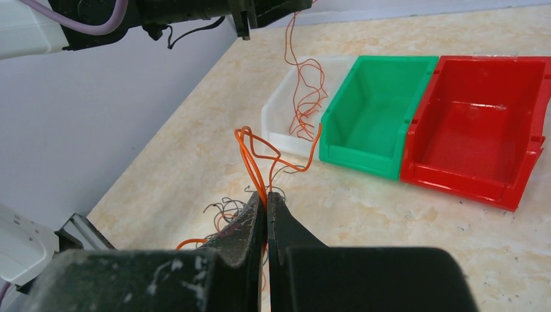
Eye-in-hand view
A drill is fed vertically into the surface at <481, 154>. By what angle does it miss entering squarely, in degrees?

1 degree

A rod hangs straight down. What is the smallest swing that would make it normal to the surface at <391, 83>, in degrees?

90 degrees

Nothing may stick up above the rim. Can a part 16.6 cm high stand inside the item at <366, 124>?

No

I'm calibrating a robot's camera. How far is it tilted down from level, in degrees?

45 degrees

